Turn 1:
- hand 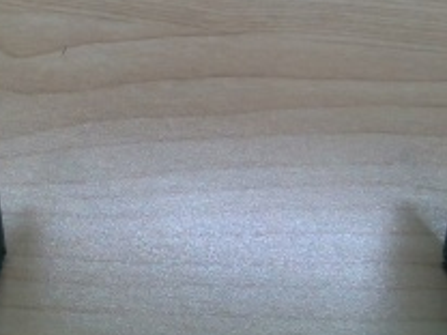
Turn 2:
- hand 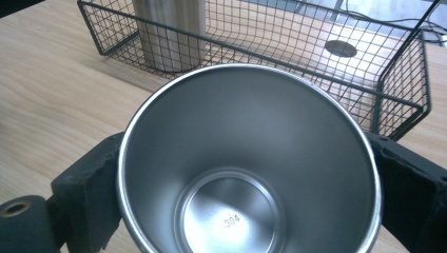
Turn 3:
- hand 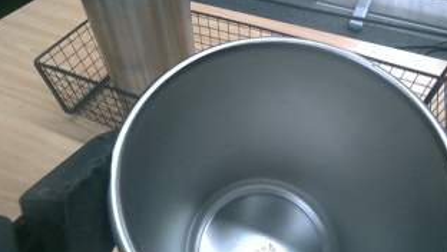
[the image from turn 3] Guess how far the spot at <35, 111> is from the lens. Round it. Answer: 15in
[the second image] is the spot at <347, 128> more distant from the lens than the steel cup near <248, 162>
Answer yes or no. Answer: no
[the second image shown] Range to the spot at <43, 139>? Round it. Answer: 9in
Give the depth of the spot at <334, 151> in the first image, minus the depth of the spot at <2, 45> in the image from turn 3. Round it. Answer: -14in
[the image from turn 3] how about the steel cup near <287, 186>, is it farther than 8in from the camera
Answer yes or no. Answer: no
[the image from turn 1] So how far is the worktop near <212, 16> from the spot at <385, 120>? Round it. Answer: 2in
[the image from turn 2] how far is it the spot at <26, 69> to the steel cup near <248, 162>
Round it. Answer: 14in
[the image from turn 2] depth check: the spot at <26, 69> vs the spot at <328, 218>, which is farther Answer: the spot at <26, 69>
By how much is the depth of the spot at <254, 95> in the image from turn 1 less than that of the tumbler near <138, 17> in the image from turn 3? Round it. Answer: 5in
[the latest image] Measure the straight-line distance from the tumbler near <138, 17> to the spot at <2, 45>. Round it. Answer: 13in
